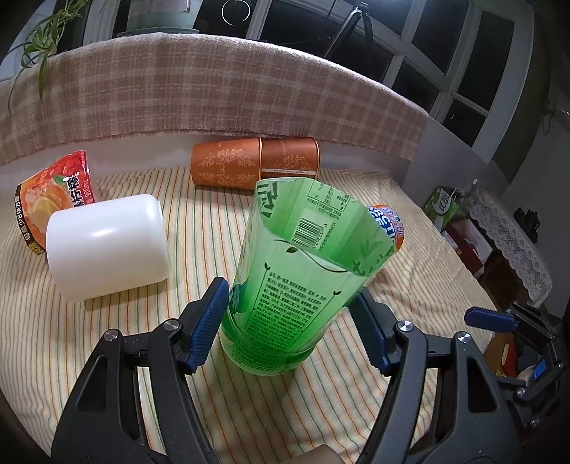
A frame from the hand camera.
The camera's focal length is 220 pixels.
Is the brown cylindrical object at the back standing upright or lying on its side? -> The brown cylindrical object is lying on its side.
Not the pixel distance, the real one: how far is point (454, 211) from point (305, 133)? -> Approximately 61.7 centimeters.
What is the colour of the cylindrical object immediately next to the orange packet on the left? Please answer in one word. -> White
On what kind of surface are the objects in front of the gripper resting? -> The objects are resting on a surface covered with a striped cloth.
